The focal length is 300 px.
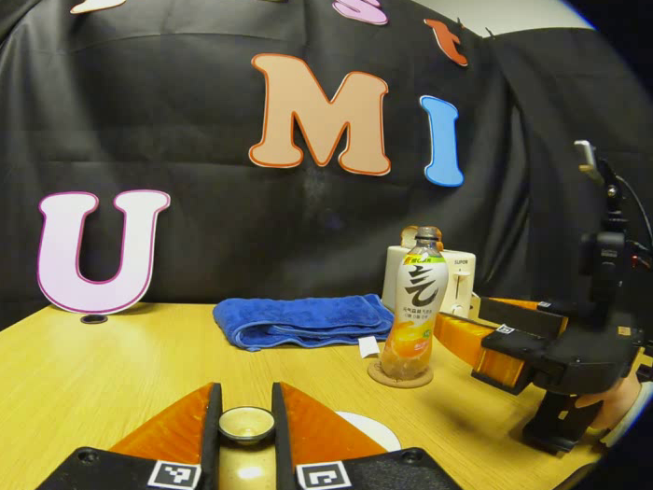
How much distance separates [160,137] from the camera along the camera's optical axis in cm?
51.1

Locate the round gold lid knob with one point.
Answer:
[247,424]

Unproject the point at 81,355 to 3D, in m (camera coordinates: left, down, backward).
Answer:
(0.305, 0.165, -0.264)

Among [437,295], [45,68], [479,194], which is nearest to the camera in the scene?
[437,295]

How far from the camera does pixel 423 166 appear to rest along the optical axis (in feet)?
2.353

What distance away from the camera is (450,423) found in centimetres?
22.4

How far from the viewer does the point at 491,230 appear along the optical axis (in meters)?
0.744

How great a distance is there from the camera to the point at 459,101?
0.728 meters

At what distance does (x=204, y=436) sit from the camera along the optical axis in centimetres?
8.0

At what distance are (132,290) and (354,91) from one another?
693 millimetres

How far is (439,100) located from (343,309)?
679 mm

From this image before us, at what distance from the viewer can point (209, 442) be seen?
0.248 feet

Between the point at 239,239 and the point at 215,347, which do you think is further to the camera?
the point at 239,239

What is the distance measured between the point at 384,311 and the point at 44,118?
88.9 centimetres

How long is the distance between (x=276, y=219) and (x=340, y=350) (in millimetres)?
337

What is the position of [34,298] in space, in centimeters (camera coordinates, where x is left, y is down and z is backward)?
(60.0, 12.6, -39.2)

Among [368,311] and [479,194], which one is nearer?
[368,311]

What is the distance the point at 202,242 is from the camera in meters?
0.583
